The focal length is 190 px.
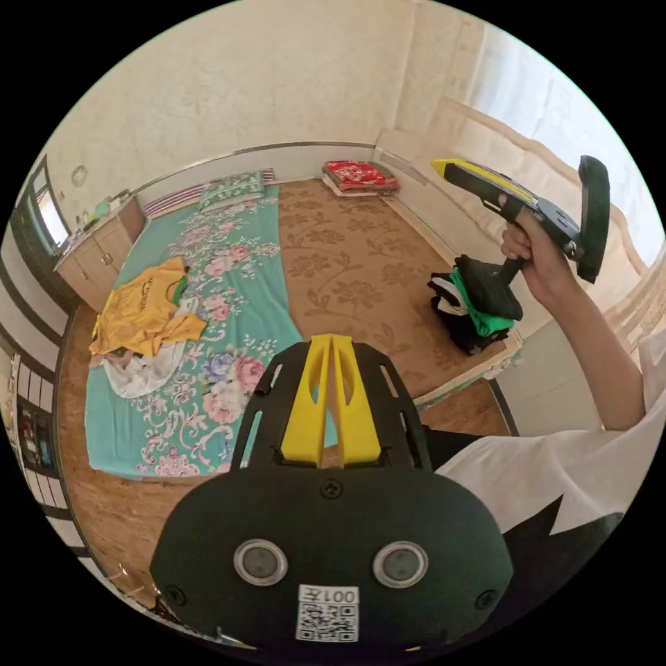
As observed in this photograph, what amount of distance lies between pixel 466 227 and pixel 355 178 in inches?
35.56

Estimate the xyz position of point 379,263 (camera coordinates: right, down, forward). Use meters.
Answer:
(0.213, -0.383, 0.932)

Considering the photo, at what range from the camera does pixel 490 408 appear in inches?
45.13

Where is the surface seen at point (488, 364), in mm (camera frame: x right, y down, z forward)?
(673, 113, 714)

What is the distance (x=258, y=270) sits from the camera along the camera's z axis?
2.756 ft

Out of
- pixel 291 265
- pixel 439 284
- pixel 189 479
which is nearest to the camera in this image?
pixel 189 479

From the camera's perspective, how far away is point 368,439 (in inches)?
2.63

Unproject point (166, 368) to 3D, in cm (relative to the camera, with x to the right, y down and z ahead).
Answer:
(-66.4, 11.2, 57.3)

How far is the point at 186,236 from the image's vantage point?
960 mm

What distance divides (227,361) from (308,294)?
41.7 cm

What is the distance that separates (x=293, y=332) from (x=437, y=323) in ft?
2.00

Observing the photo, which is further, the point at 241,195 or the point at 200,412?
the point at 241,195

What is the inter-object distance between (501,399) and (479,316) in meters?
1.06

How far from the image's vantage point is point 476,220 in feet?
2.71

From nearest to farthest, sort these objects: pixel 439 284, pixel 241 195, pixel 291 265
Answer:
pixel 439 284
pixel 291 265
pixel 241 195

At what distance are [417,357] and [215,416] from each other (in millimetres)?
745

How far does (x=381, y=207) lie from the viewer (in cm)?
125.7

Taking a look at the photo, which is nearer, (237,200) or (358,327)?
(358,327)

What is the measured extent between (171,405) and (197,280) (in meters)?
0.59

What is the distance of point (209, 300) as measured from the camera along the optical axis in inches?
28.85

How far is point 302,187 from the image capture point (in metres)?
1.36

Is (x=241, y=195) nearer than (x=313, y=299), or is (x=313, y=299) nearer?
(x=313, y=299)

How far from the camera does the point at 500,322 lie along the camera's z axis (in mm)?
577
